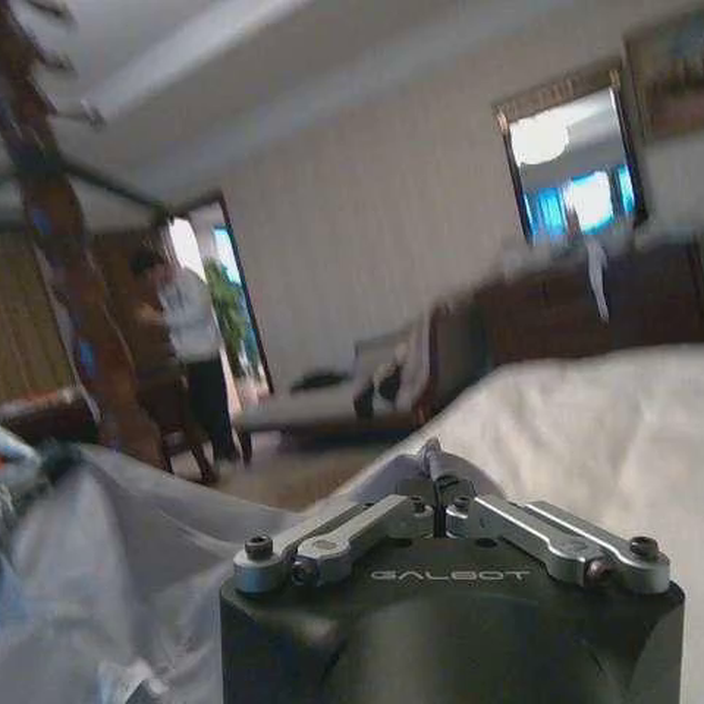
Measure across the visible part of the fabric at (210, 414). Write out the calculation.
Real size ~ 71.1 cm
Opposite edges: (202, 360), (218, 459)
Size in pixels = sqrt((218 - 202)**2 + (459 - 360)**2) = 100 px
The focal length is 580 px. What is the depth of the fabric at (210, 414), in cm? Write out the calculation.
Depth = focal length * real size / size in pixels = 580 * 71.1 / 100 = 412.4 cm
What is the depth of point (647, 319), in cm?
289.2
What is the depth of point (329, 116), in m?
4.084
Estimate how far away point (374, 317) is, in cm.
426.9
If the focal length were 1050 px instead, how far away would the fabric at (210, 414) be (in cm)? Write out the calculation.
Depth = focal length * real size / size in pixels = 1050 * 71.1 / 100 = 746.5 cm
